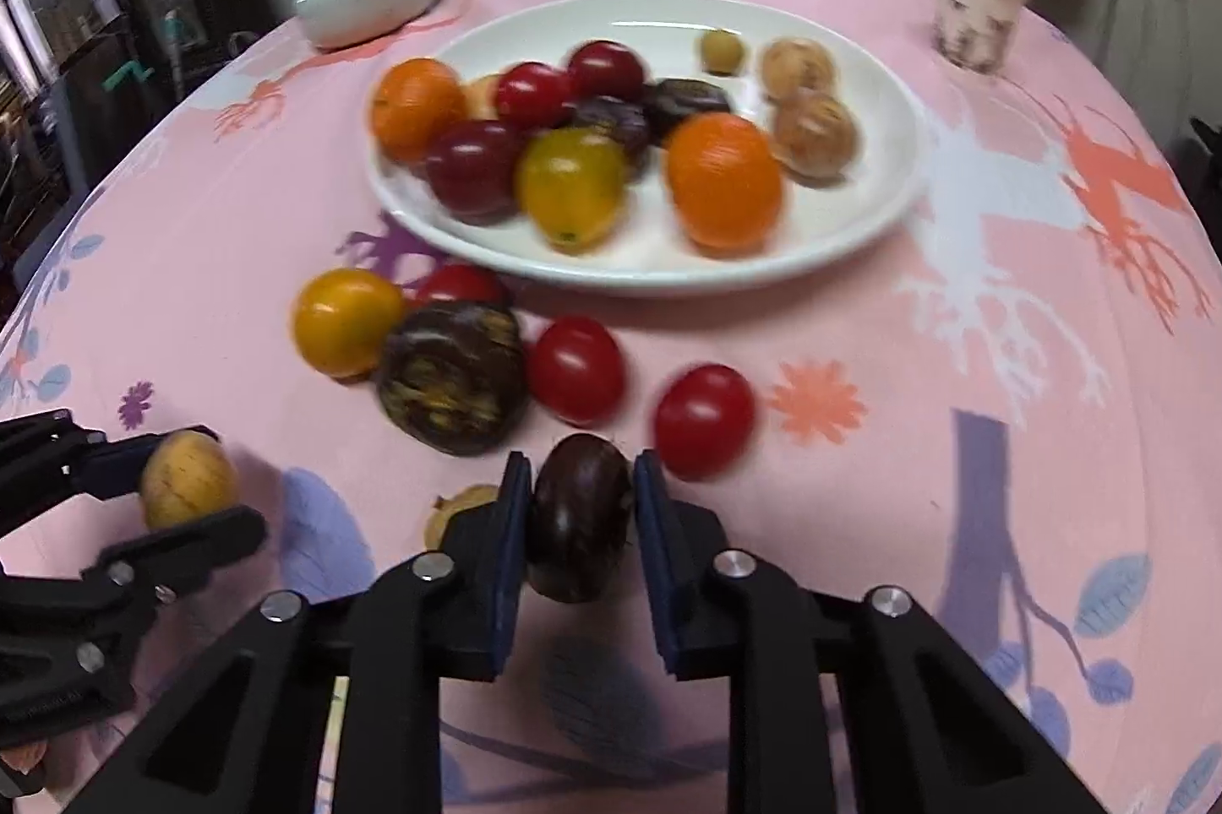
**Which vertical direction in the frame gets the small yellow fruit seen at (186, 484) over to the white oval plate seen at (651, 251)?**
up

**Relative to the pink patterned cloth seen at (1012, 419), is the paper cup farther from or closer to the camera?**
farther

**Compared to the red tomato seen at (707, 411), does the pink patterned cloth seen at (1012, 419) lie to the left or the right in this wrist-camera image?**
right

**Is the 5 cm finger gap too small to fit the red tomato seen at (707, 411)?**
nope

